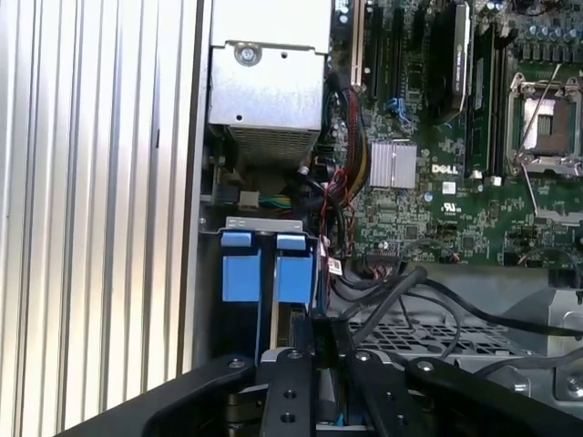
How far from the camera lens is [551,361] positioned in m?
0.241

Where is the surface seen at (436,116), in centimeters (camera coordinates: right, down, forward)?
(12.9, -9.4, 31.7)

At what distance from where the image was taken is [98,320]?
34.1cm

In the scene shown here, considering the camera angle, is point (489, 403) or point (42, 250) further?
point (42, 250)

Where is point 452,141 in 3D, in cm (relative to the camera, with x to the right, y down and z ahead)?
(15.9, -8.1, 35.3)

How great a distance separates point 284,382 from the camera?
91 millimetres

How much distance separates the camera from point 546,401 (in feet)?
0.905

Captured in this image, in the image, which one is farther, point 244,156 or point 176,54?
point 176,54

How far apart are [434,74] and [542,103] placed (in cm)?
12.6

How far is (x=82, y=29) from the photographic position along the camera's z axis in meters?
0.345

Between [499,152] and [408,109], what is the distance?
0.096 metres

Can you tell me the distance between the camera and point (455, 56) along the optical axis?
0.932 ft

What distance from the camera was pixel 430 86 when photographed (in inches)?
13.10

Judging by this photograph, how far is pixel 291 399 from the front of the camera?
8.4 centimetres

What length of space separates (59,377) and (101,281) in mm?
98

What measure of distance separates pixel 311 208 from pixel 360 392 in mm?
208

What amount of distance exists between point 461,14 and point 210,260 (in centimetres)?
27.5

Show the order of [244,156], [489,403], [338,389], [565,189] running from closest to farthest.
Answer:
[489,403] < [338,389] < [244,156] < [565,189]

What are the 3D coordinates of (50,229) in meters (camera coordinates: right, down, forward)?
(-0.227, 0.006, 0.337)

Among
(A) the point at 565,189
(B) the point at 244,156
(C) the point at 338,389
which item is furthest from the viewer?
(A) the point at 565,189

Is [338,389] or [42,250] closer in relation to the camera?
[338,389]

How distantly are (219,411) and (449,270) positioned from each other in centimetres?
32.7

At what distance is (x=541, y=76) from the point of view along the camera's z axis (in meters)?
0.359
